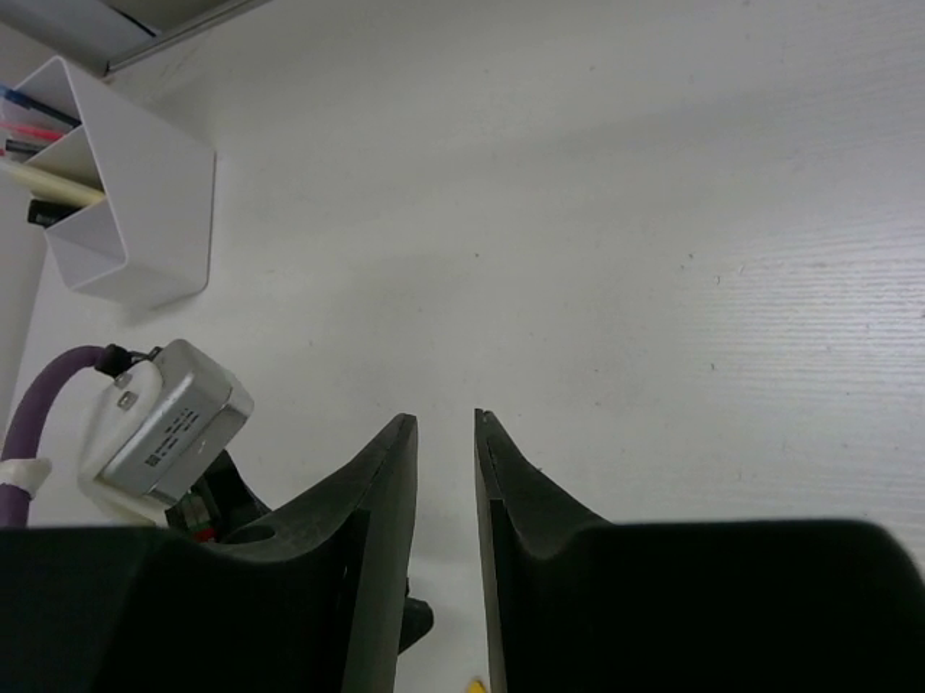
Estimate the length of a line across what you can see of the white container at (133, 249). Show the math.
Actual size ≈ 17.3 cm
Edge pixels: (112, 91), (141, 305)
Size in the image = √((141 - 112)² + (305 - 91)²) = 216 px
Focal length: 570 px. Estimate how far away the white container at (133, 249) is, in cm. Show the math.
Distance from the camera = focal length × actual size / size in the image = 570 × 17.3 / 216 = 45.7 cm
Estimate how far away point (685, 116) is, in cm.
30.9
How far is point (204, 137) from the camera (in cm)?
54.2
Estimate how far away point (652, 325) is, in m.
0.296
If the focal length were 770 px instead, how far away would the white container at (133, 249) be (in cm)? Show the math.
Distance from the camera = focal length × actual size / size in the image = 770 × 17.3 / 216 = 61.7 cm
